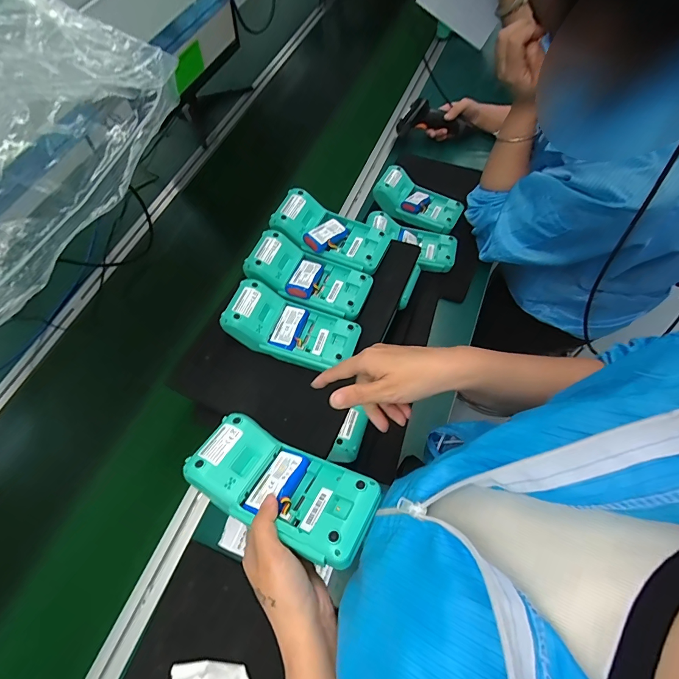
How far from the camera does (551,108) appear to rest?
23.19 inches

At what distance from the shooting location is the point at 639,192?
454 mm

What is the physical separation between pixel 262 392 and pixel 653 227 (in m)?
0.567

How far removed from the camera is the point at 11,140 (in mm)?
219

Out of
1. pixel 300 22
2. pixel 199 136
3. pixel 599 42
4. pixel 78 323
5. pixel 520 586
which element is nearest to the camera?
pixel 520 586

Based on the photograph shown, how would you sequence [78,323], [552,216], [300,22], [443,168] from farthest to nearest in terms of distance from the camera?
[300,22], [443,168], [78,323], [552,216]

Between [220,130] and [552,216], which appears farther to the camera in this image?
[220,130]

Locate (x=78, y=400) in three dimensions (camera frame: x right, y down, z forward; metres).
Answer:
(-0.549, 0.129, 0.785)

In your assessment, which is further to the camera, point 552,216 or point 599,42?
point 552,216

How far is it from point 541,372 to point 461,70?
3.674 feet

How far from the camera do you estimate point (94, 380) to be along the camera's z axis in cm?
79.5

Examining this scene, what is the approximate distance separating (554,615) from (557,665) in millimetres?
24

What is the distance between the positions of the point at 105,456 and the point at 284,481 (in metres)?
0.668

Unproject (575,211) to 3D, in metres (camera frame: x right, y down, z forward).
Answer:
(0.323, -0.175, 0.509)

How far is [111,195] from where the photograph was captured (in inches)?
10.30

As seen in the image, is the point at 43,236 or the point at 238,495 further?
the point at 238,495

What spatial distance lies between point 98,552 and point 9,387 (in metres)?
0.373

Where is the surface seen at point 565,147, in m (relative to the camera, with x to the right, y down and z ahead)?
(0.428, -0.364, 0.706)

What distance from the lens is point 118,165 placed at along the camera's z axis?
260 millimetres

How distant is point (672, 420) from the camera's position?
162mm

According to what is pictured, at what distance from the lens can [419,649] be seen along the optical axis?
0.623ft

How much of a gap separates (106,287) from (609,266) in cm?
92.4

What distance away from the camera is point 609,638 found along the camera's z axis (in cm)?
15.5
